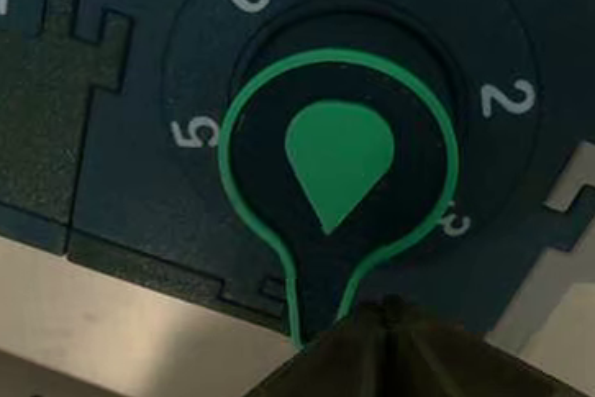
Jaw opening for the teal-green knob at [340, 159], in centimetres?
4.1 centimetres

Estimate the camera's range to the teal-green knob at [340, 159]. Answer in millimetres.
117 millimetres

